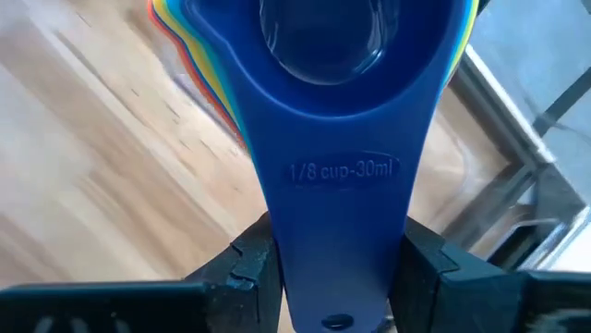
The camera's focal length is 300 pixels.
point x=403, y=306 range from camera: 7.7 centimeters.
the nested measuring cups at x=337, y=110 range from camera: 6.6 centimeters.
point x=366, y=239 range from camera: 7.9 centimeters.
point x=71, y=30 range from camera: 23.9 centimeters.
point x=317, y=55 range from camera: 7.0 centimeters.
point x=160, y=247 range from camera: 25.3 centimeters.
